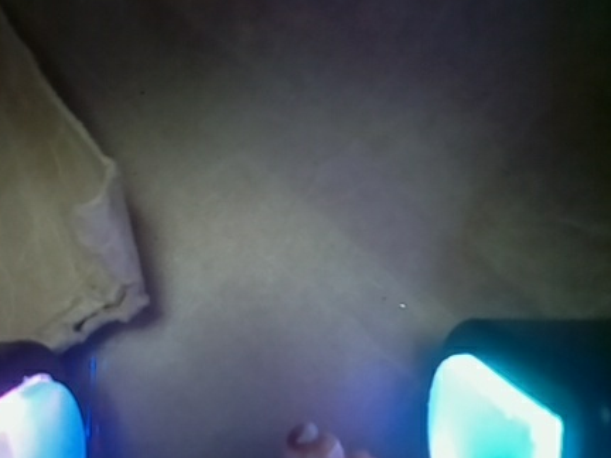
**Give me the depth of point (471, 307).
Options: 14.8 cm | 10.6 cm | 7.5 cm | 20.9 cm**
7.5 cm

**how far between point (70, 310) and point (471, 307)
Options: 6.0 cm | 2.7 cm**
6.0 cm

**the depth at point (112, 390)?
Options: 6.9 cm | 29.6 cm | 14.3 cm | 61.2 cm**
6.9 cm

